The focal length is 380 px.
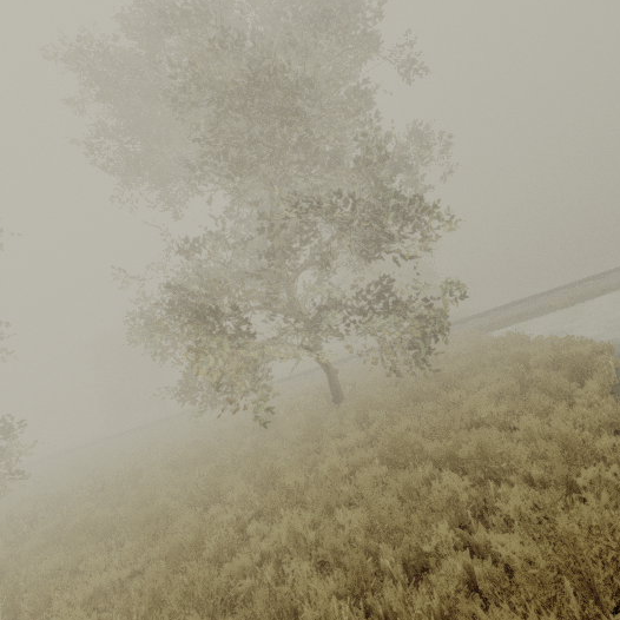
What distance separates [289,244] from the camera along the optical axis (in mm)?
10790

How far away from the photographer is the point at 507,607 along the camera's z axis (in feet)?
8.70

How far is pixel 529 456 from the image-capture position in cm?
541

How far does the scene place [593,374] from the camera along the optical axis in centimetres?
826

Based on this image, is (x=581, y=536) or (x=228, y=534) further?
(x=228, y=534)

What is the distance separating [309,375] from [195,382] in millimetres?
12744

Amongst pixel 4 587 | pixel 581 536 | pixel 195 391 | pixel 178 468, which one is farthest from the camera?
pixel 195 391

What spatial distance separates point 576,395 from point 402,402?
415cm

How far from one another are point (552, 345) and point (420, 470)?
8248 millimetres

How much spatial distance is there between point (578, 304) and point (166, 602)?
944 inches

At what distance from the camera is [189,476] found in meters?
10.7

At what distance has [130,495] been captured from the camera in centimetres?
1128

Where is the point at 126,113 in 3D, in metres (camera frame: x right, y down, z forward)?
(-6.35, -6.79, 12.49)

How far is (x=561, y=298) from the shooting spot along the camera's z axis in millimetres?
22111

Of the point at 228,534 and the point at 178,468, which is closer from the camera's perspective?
the point at 228,534

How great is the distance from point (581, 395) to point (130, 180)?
1634 centimetres

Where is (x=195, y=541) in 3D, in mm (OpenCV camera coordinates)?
(-1820, 3624, 6127)

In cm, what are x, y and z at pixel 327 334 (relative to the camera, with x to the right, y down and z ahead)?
(51, 72, 1170)

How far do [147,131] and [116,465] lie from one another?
1373 cm

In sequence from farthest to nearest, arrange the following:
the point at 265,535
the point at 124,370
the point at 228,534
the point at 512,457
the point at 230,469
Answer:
the point at 124,370 > the point at 230,469 > the point at 265,535 > the point at 228,534 > the point at 512,457

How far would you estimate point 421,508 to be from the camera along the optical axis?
5.26 metres

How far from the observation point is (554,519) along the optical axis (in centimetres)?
420

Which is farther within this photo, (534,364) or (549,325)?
(549,325)
